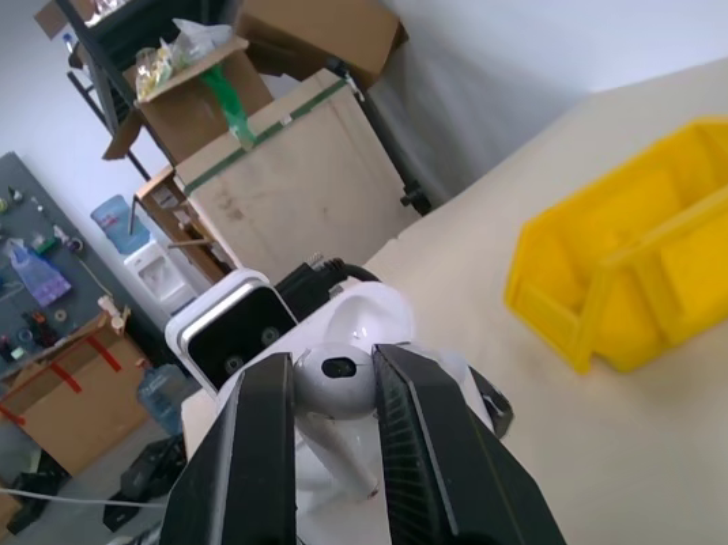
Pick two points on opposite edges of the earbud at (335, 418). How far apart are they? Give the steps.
Physical span: about 3.0 cm
Endpoints: (333, 344), (337, 480)
Apparent span = sqrt((337 - 333)^2 + (480 - 344)^2) = 136 px
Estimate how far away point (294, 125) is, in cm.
102.9
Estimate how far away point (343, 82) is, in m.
1.036
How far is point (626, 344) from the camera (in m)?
0.324
